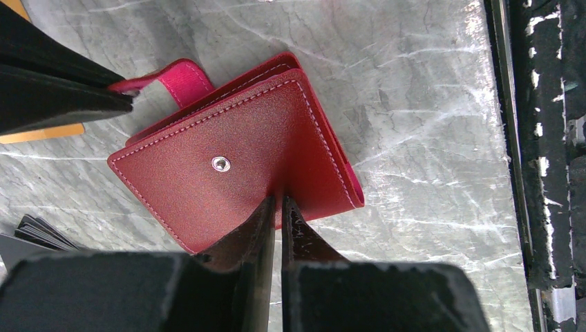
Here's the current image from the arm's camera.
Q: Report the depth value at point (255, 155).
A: 13.2 cm.
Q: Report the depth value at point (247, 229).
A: 9.8 cm.
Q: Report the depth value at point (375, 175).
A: 14.7 cm.
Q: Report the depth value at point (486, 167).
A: 13.5 cm.
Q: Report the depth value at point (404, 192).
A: 14.9 cm.
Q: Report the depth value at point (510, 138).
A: 12.8 cm.
